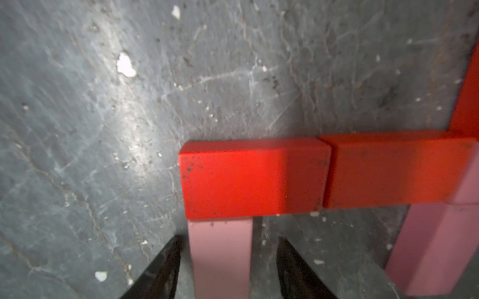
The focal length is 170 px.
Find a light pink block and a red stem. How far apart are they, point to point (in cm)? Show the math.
Light pink block: pixel (220, 258), depth: about 8.3 cm
Red stem: pixel (253, 178), depth: about 6.9 cm
Offset in the image plane: about 4.2 cm
Depth offset = 8.3 - 6.9 = 1.4 cm
Total distance = sqrt(offset in the image plane^2 + depth offset^2) = sqrt(4.2^2 + 1.4^2) = 4.4 cm
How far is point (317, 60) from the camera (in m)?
0.070
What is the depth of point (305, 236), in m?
0.100
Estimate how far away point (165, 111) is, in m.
0.073
